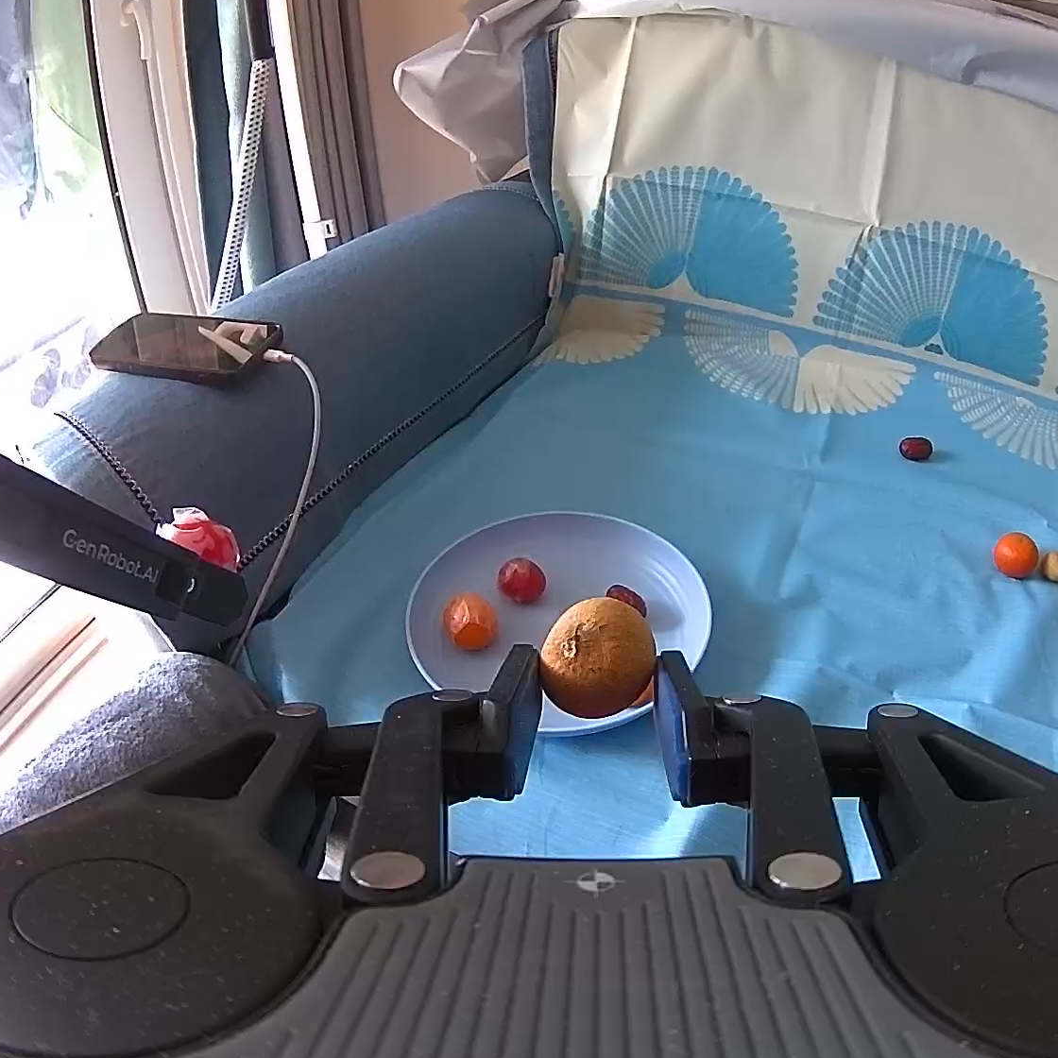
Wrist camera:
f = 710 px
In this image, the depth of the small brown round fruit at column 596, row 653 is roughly 13.2 centimeters.
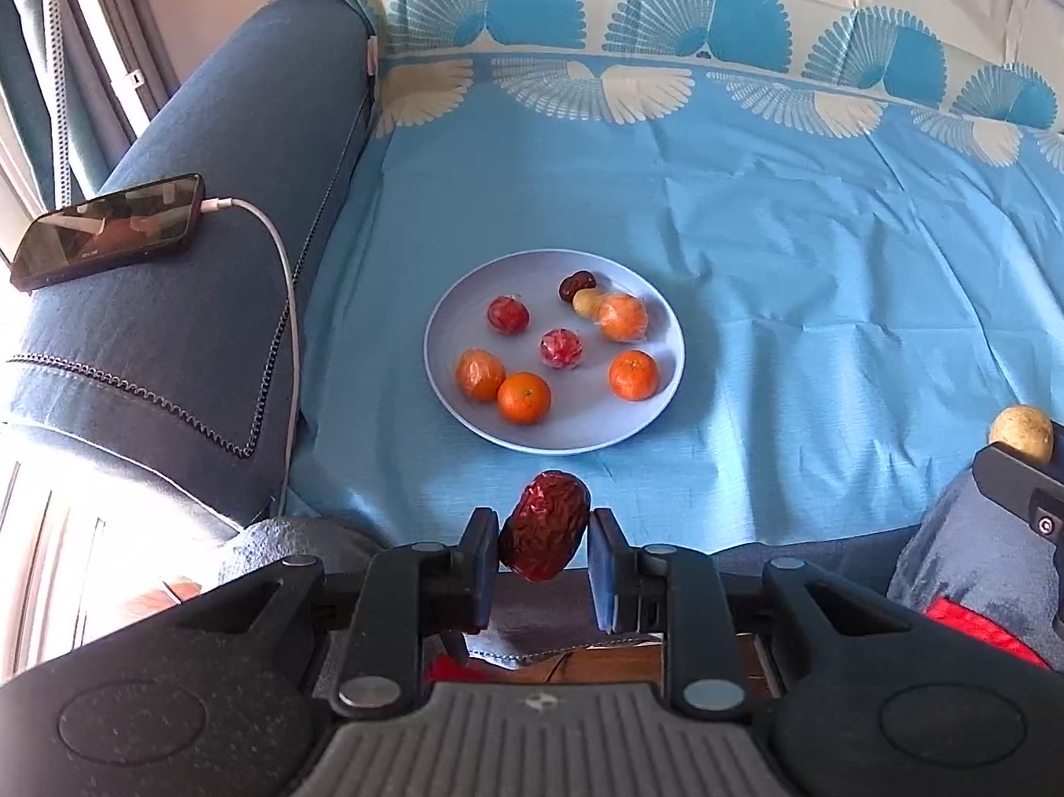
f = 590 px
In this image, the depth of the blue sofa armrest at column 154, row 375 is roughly 28.9 centimeters.
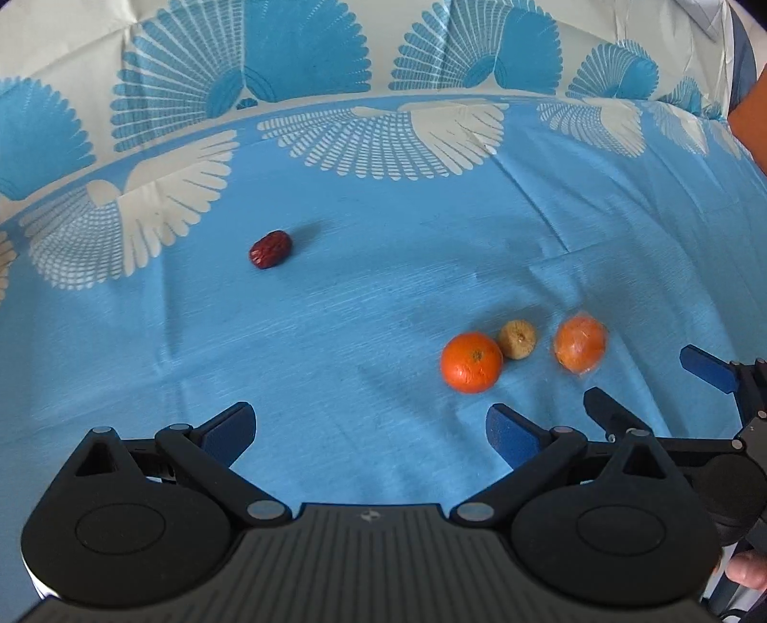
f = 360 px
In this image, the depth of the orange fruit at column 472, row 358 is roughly 19.5 centimeters.
